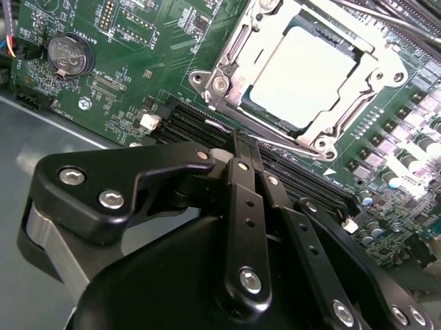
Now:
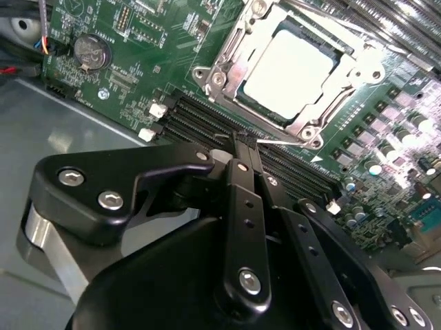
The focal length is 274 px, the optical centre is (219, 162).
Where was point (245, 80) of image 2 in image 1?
[252, 85]
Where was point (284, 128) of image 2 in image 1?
[294, 138]
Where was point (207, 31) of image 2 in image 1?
[206, 29]
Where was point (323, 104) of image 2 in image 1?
[339, 111]
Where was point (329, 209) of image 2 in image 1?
[345, 227]
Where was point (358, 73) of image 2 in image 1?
[380, 75]
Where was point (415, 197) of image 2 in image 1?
[436, 210]
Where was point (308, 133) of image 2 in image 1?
[322, 143]
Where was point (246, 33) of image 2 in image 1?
[252, 30]
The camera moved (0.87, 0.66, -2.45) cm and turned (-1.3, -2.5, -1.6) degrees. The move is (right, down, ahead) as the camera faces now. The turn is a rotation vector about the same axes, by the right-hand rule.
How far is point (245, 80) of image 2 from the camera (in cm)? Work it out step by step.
Same point in image 1: (252, 85)
Lens distortion: small
Without the rotation = (252, 85) rotated by (1.3, 2.5, 1.6) degrees = (267, 79)
Disparity in x = 267 - 245 = 22 px
Pixels from centre = 267 - 219 = 48 px
Depth = (focal length * move right - pixels from centre * move ahead) / disparity = (274 * 0.87 - 48 * (-2.45)) / 22 = (238.38 - (-117.6)) / 22 = 355.98 / 22 = 16.2 cm
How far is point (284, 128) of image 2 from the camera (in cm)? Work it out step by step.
Same point in image 1: (294, 138)
Lens distortion: small
Without the rotation = (294, 138) rotated by (1.3, 2.5, 1.6) degrees = (308, 134)
Disparity in x = 308 - 284 = 24 px
Pixels from centre = 308 - 219 = 89 px
Depth = (focal length * move right - pixels from centre * move ahead) / disparity = (274 * 0.87 - 89 * (-2.45)) / 24 = (238.38 - (-218.05)) / 24 = 456.43 / 24 = 19.0 cm
